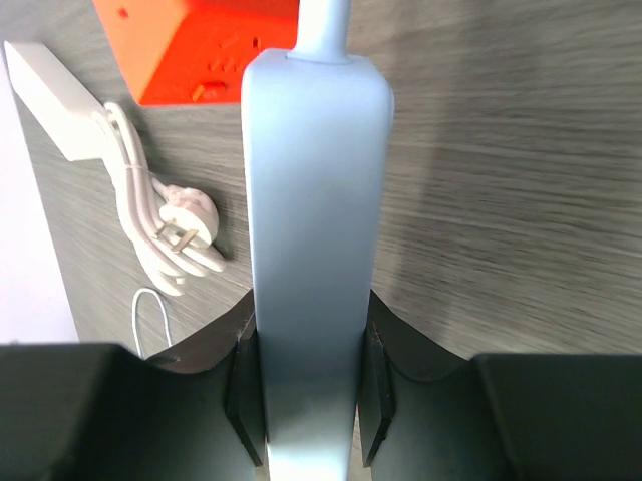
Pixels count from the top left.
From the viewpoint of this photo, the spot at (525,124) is 0.117 m away.
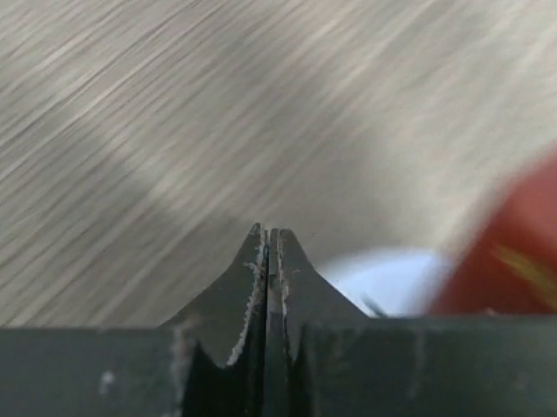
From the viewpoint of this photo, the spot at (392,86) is 0.196 m away.
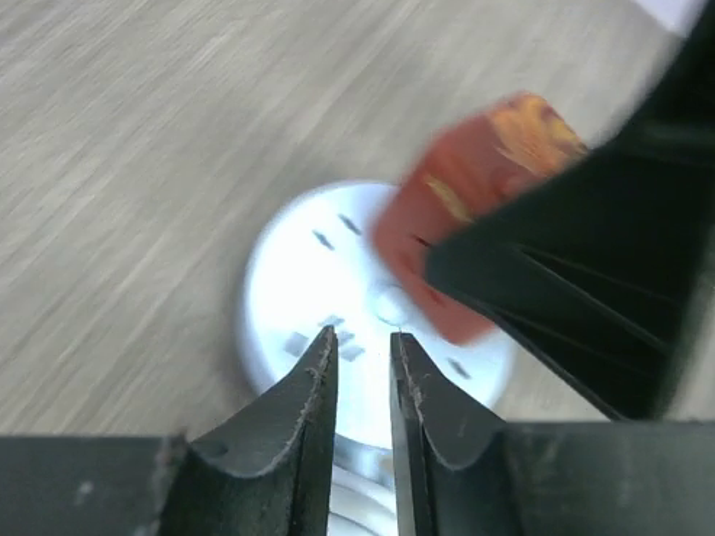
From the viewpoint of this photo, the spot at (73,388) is 0.197 m away.
